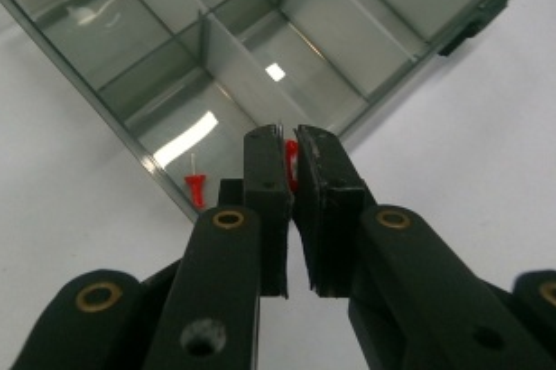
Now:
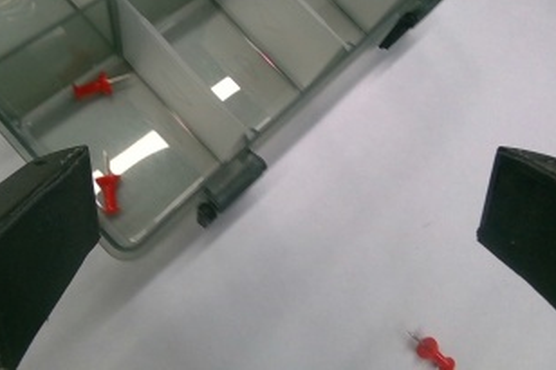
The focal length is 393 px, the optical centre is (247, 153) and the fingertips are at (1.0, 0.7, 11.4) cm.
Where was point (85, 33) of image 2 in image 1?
[177, 51]
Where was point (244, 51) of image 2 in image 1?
[311, 60]
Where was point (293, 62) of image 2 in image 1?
[357, 70]
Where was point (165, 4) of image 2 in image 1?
[240, 19]
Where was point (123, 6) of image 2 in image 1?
[215, 27]
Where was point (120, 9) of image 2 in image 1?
[211, 30]
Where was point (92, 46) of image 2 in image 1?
[181, 60]
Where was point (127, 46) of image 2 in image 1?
[211, 60]
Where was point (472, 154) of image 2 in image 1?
[530, 156]
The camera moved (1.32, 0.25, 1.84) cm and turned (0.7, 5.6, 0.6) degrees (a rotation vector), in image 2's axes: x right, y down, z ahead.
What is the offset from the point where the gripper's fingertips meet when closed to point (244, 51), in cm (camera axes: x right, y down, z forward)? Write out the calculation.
In image 1: (311, 60)
Lens distortion: small
Corrected for the turn = (311, 60) rotated by (-0.7, -5.6, -0.6) degrees = (271, 66)
Disparity in x = 271 - 244 = 27 px
Pixels from centre = 271 - 247 = 24 px
Depth = (focal length · move right - pixels from centre · move ahead) / disparity = (393 · 1.32 - 24 · 1.84) / 27 = (518.76 - 44.16) / 27 = 474.6 / 27 = 17.6 cm
Right of the camera = (x - centre x) · depth / focal length = (244 - 247) · 17.6 / 393 = -0.1 cm
Down from the camera = (y - centre y) · depth / focal length = (51 - 153) · 17.6 / 393 = -4.6 cm
Offset = (right, down, depth) - fingertips = (-0.1, -4.6, 17.6) - (1.0, 0.7, 11.4) = (-1.1, -5.3, 6.2) cm
Between the fingers? no
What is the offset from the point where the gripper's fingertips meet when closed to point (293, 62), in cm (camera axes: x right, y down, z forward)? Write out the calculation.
In image 1: (357, 70)
Lens distortion: small
Corrected for the turn = (357, 70) rotated by (-0.7, -5.6, -0.6) degrees = (316, 76)
Disparity in x = 316 - 293 = 23 px
Pixels from centre = 316 - 247 = 69 px
Depth = (focal length · move right - pixels from centre · move ahead) / disparity = (393 · 1.32 - 69 · 1.84) / 23 = (518.76 - 126.96) / 23 = 391.8 / 23 = 17.0 cm
Right of the camera = (x - centre x) · depth / focal length = (293 - 247) · 17.0 / 393 = 2.0 cm
Down from the camera = (y - centre y) · depth / focal length = (62 - 153) · 17.0 / 393 = -3.9 cm
Offset = (right, down, depth) - fingertips = (2.0, -3.9, 17.0) - (1.0, 0.7, 11.4) = (1.0, -4.6, 5.6) cm
Between the fingers? no
